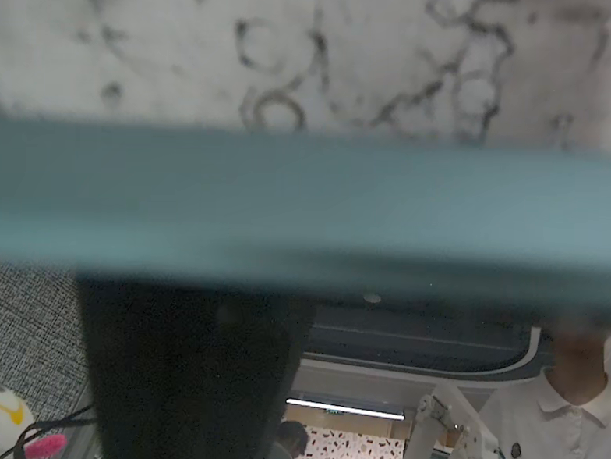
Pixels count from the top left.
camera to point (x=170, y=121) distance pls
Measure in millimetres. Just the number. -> 55
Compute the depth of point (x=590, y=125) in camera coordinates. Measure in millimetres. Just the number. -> 46
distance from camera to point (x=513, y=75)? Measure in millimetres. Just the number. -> 44
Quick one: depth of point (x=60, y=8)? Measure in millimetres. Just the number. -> 50
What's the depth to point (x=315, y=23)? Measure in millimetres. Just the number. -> 46
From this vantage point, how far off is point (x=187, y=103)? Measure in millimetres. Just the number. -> 53
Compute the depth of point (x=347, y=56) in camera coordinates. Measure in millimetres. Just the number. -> 47
